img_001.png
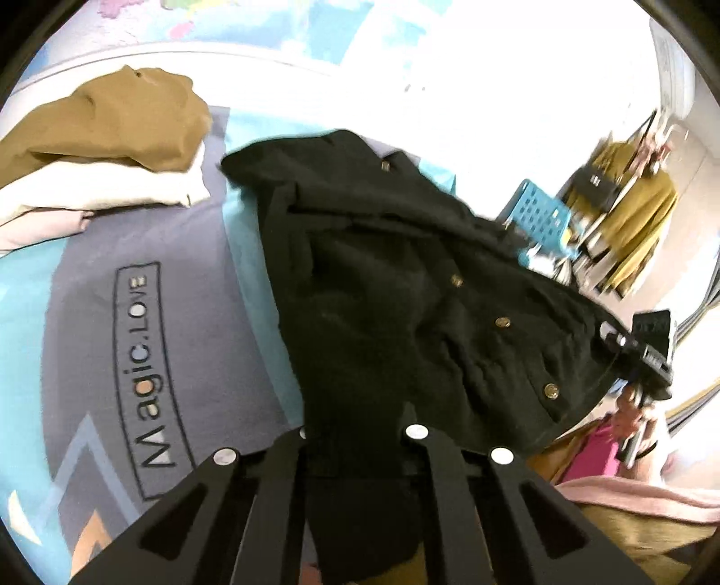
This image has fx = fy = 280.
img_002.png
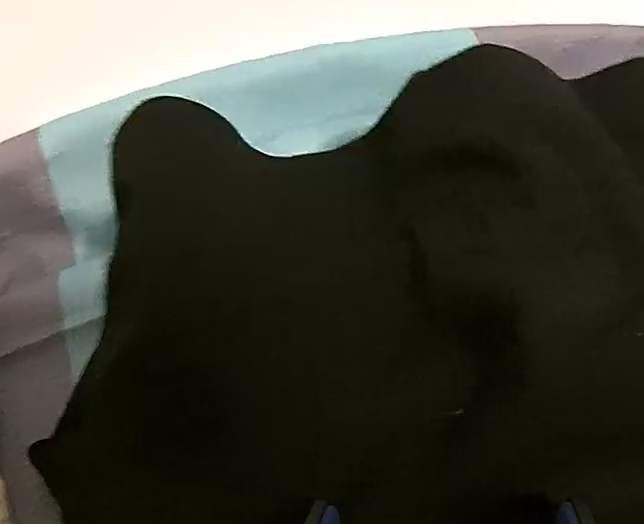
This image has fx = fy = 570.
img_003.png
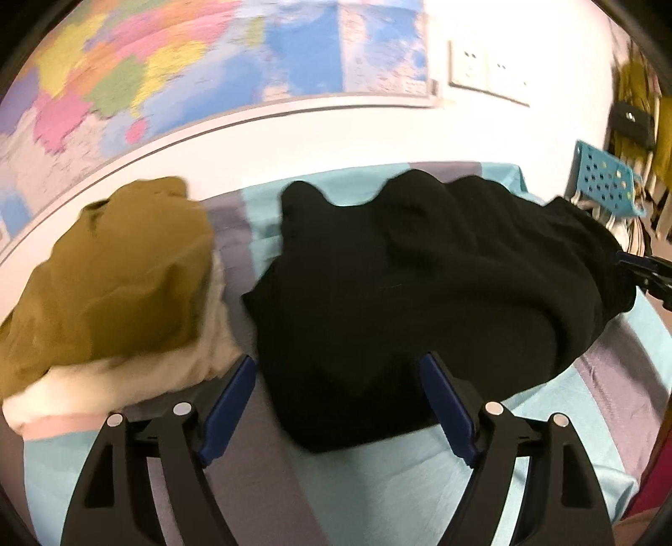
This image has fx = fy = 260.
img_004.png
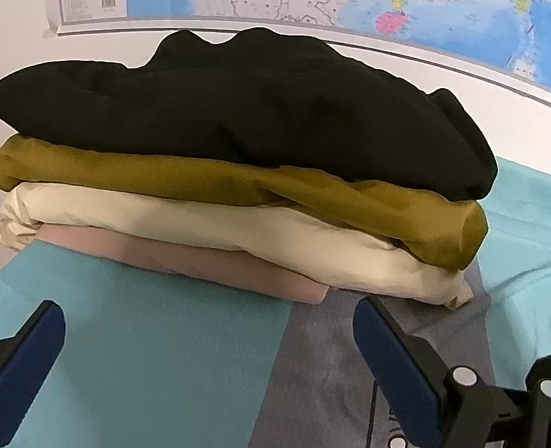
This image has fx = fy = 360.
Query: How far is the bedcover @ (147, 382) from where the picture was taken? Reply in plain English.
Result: It's about 18.8 centimetres away.
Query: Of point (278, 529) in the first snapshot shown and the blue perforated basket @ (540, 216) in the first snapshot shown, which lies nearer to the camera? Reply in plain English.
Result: Point (278, 529) in the first snapshot shown, it seems.
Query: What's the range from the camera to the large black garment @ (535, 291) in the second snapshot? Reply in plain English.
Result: 14.4 centimetres or so.
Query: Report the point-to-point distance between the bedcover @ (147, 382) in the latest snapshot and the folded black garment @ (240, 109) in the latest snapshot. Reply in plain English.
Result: 17.8 centimetres or so.
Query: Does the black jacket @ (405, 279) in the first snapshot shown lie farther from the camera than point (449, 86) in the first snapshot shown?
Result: No.
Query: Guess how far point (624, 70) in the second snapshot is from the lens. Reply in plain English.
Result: The depth is 22.8 centimetres.
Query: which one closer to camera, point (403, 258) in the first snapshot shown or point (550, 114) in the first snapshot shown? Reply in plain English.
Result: Point (403, 258) in the first snapshot shown is nearer.
